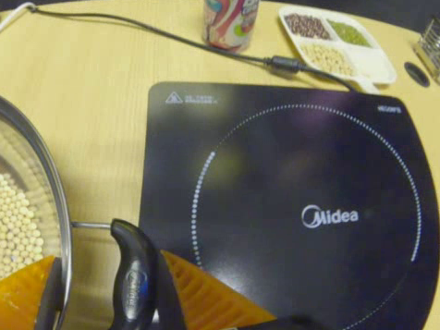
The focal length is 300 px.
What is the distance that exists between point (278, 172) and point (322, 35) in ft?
0.910

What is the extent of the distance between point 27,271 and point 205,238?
0.386 feet

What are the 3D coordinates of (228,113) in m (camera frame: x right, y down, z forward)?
(0.009, -0.047, 0.248)

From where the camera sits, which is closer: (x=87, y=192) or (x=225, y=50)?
(x=87, y=192)

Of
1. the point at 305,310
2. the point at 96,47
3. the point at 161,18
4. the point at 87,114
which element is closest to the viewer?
the point at 305,310

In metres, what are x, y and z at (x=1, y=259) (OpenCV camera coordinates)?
(-0.143, 0.081, 0.159)

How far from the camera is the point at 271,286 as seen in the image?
0.188 metres

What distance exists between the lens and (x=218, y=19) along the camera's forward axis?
0.307 metres

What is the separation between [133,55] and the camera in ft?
1.085

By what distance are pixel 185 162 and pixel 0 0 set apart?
54.9 cm

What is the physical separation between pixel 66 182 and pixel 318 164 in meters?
0.218

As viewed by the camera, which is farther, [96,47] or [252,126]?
[96,47]

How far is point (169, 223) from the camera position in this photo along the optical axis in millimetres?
202

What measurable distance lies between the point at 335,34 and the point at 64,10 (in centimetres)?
42.4

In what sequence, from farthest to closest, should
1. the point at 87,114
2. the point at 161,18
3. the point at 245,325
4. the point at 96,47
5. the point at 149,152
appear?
1. the point at 161,18
2. the point at 96,47
3. the point at 87,114
4. the point at 149,152
5. the point at 245,325

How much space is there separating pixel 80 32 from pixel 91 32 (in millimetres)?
17

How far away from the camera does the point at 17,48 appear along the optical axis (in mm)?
316

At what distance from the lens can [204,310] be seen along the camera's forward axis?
0.328ft

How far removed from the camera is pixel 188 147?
22.9 centimetres

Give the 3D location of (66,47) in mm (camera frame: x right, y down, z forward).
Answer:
(-190, -176, 325)

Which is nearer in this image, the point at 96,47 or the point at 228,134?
the point at 228,134

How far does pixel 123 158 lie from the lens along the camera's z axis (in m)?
0.263

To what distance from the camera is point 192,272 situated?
0.130 meters
